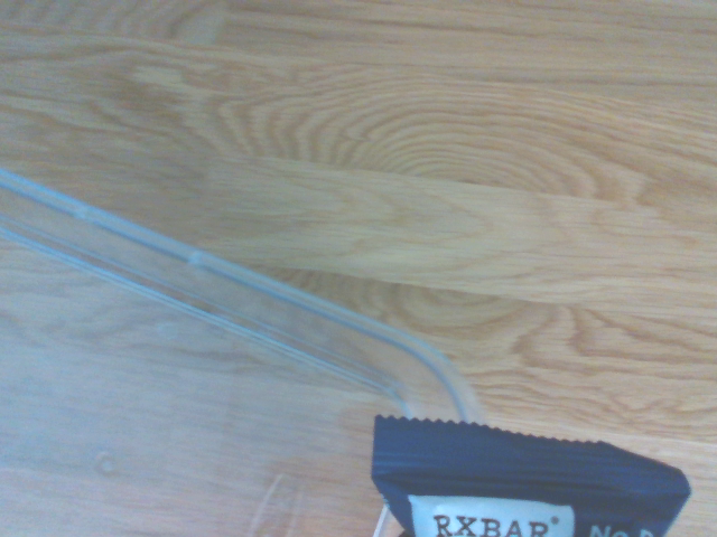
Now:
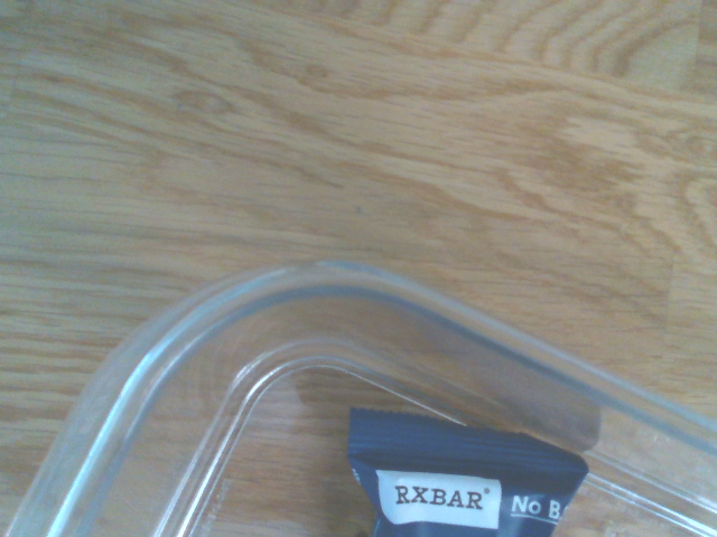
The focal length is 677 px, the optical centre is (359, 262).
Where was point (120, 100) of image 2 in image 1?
out of view
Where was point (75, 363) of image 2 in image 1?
out of view
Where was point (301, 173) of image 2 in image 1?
out of view
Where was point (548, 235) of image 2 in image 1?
[129, 140]
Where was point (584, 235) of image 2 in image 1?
[154, 139]
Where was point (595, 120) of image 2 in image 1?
[165, 65]
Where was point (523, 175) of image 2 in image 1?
[114, 102]
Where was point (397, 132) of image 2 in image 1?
[29, 79]
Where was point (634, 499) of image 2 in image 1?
[180, 308]
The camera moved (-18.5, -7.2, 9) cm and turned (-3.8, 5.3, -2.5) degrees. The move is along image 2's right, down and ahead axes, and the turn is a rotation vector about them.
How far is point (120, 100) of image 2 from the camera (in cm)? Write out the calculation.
In image 1: out of view, so can't triangulate
Depth ≈ 19.3 cm
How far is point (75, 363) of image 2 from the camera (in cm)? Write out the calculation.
In image 1: out of view, so can't triangulate
Depth ≈ 18.5 cm
